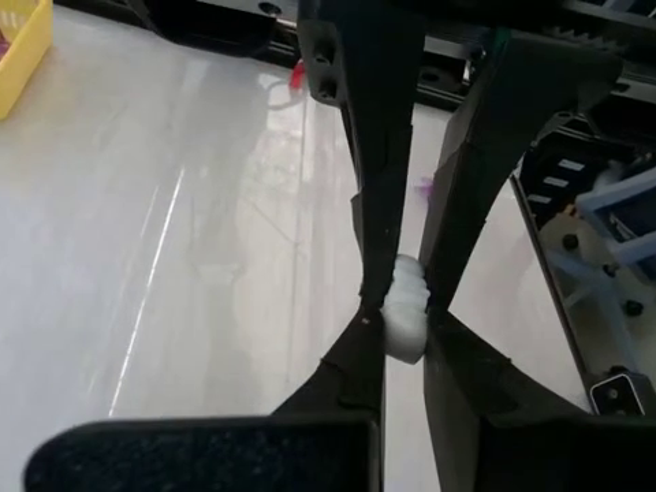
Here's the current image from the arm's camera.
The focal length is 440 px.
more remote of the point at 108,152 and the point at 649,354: point at 649,354
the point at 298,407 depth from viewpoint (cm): 6
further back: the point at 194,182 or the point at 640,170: point at 640,170
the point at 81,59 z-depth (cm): 47
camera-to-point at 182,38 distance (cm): 15
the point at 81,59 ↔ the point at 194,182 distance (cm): 19
